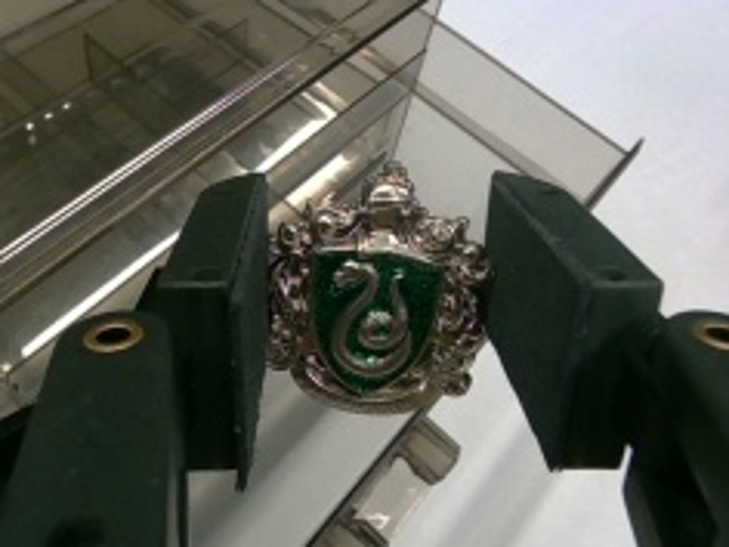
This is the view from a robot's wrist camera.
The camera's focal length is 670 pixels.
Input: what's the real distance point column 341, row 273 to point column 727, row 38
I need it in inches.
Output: I'd say 15.0 in.
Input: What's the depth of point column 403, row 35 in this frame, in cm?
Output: It's 18.9 cm away.
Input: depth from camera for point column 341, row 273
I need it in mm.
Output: 105 mm.
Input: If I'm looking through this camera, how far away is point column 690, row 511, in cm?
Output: Roughly 7.6 cm.
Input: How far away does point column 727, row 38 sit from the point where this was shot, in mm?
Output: It's 392 mm away.
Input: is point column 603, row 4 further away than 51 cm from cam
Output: no
